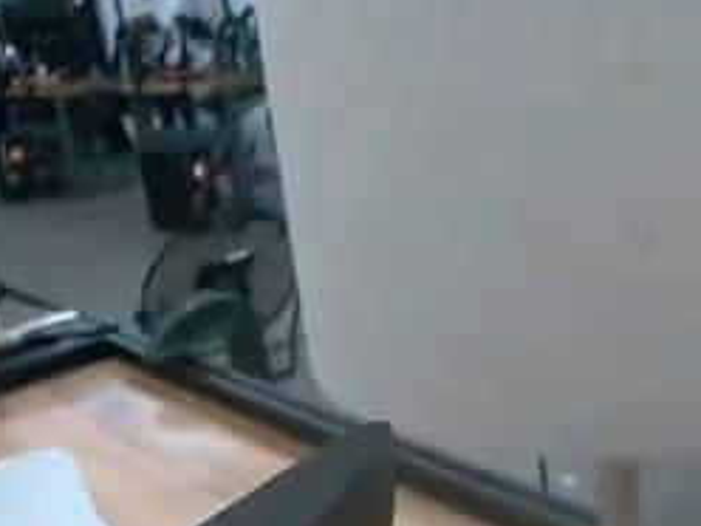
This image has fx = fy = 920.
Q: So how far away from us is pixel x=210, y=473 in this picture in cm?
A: 59
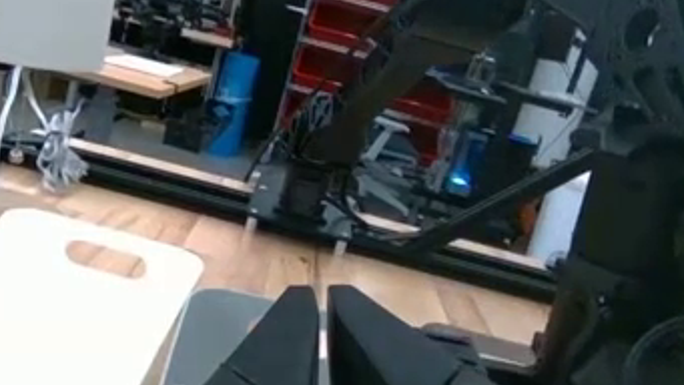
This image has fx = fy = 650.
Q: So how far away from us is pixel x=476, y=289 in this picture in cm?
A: 78
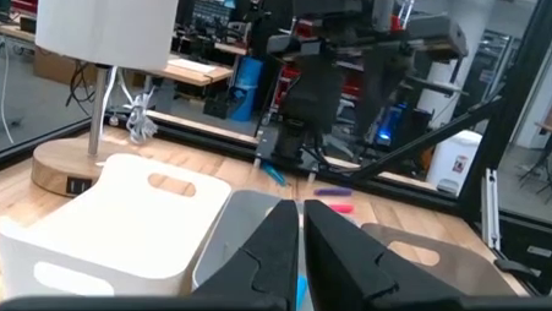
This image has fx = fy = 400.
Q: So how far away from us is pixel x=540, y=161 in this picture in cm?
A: 334
